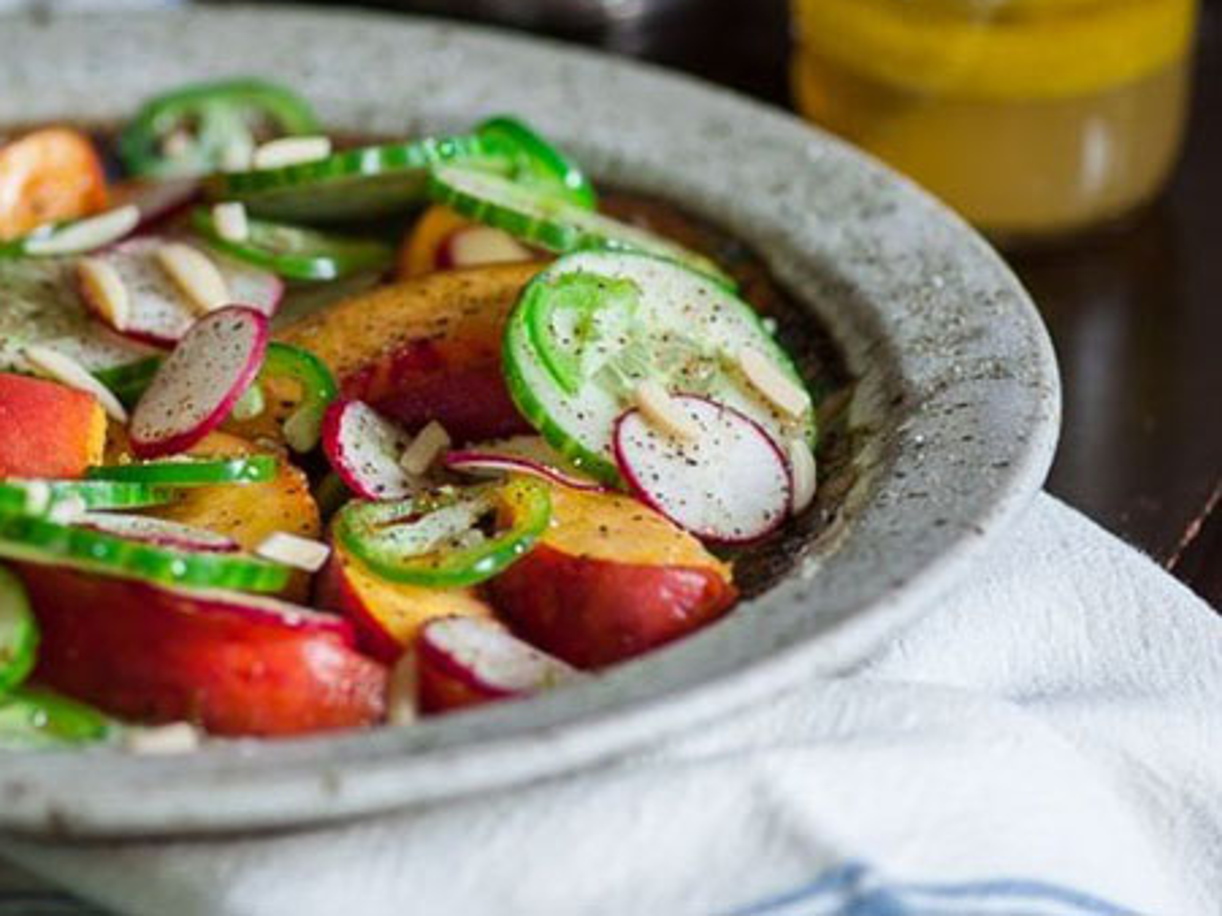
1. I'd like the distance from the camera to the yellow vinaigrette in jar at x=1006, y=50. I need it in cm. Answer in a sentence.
The z-distance from the camera to the yellow vinaigrette in jar at x=1006, y=50 is 72.2 centimetres.
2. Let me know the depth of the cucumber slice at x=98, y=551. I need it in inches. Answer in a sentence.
The depth of the cucumber slice at x=98, y=551 is 21.7 inches.
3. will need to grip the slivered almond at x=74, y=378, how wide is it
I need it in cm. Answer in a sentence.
A grasp on the slivered almond at x=74, y=378 requires a jaw opening of about 0.3 centimetres.
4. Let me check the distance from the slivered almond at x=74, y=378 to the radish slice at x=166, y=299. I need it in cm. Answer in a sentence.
distance from the slivered almond at x=74, y=378 to the radish slice at x=166, y=299 is roughly 2.9 centimetres
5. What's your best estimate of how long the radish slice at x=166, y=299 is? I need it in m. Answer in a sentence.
A ruler laid along the radish slice at x=166, y=299 would read about 0.028 metres.
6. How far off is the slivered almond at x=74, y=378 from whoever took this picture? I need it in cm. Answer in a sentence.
From the viewpoint of this photo, the slivered almond at x=74, y=378 is 61.5 centimetres away.
